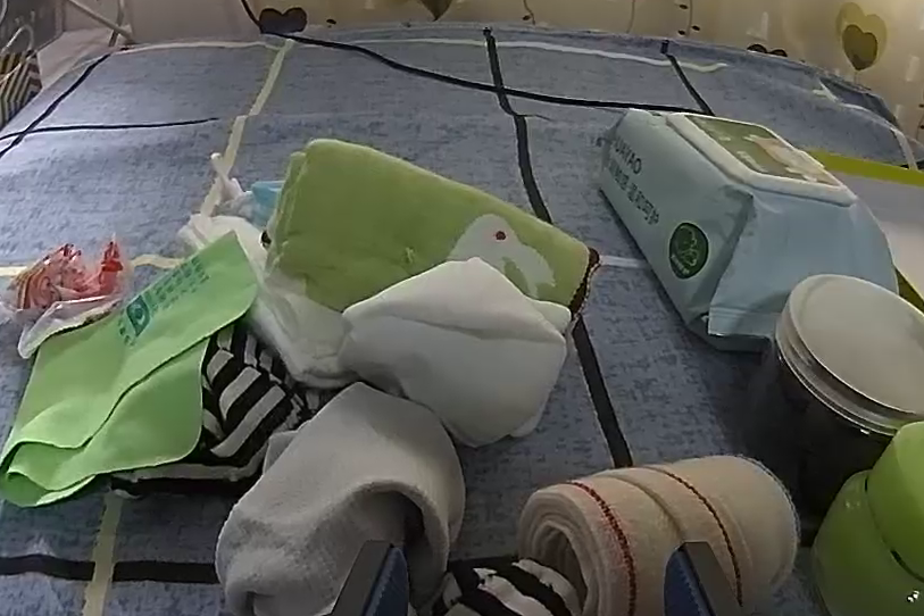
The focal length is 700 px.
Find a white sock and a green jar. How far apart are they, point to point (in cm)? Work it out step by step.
White sock: at (466, 348), depth ≈ 19.6 cm
Green jar: at (922, 530), depth ≈ 16.3 cm
Gap in the image plane ≈ 13.2 cm
Depth gap = 19.6 − 16.3 = 3.3 cm
Straight-line distance = √(gap in the image plane² + depth gap²) = √(13.2² + 3.3²) = 13.6 cm
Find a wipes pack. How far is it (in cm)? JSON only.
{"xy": [727, 200], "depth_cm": 26.8}
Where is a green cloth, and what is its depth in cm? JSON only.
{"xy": [124, 382], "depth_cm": 20.9}
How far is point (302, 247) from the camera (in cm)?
22.0
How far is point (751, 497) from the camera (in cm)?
17.8
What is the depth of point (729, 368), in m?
0.281
